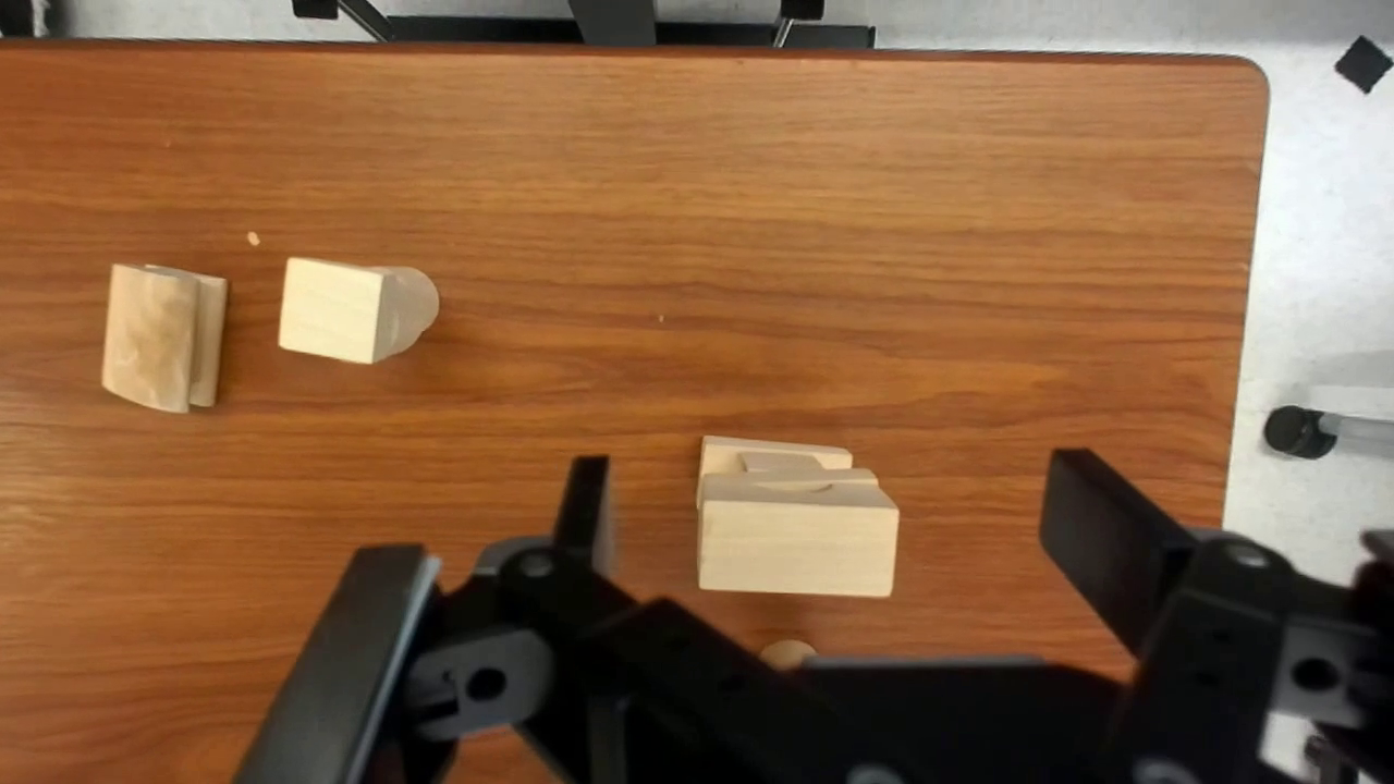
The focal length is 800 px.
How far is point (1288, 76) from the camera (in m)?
1.068
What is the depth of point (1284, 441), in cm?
113.5
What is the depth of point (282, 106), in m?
0.324
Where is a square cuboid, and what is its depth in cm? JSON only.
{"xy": [331, 309], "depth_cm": 25.9}
